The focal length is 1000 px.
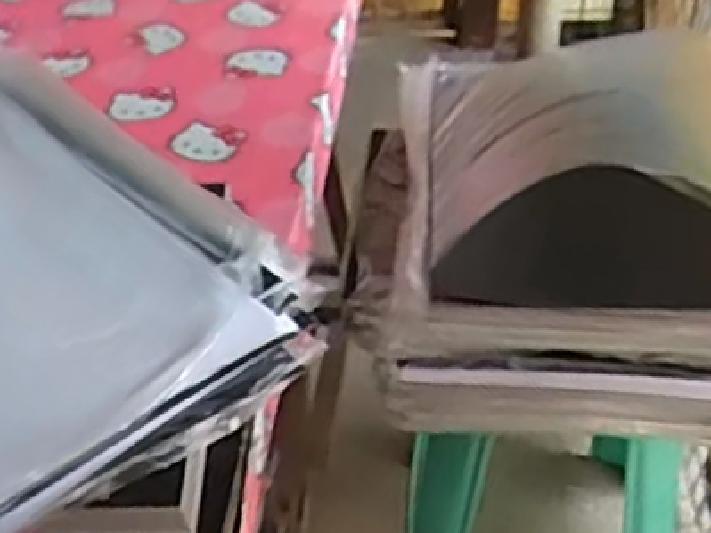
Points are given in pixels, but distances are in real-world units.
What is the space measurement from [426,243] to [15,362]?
0.522 meters

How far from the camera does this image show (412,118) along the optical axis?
1.418m

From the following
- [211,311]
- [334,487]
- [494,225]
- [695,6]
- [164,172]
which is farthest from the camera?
[695,6]

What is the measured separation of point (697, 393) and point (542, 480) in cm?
77.3

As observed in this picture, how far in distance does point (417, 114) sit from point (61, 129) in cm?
63.6

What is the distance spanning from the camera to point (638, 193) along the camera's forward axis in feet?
3.452

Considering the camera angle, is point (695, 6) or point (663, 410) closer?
point (663, 410)

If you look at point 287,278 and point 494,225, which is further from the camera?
point 494,225

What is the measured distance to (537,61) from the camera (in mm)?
1366

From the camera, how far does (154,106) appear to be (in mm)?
1157

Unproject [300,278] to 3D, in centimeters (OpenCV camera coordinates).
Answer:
(-4.2, 0.9, 74.7)

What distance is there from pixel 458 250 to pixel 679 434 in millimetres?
311

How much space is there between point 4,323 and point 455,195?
705 millimetres

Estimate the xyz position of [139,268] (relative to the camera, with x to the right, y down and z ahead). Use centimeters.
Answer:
(-16.6, 0.2, 75.8)

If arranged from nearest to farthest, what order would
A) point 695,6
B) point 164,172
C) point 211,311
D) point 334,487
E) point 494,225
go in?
1. point 211,311
2. point 164,172
3. point 494,225
4. point 334,487
5. point 695,6

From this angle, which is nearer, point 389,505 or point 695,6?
point 389,505

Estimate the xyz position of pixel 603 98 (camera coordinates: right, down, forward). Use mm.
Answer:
(272, -187, 1151)

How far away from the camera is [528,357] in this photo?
3.764ft

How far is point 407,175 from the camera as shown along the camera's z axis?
1.353m

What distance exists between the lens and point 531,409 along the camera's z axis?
1.125 meters

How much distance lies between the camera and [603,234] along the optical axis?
109.4 centimetres

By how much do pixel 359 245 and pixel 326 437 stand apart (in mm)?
649

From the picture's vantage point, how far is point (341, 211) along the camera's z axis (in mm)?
1998
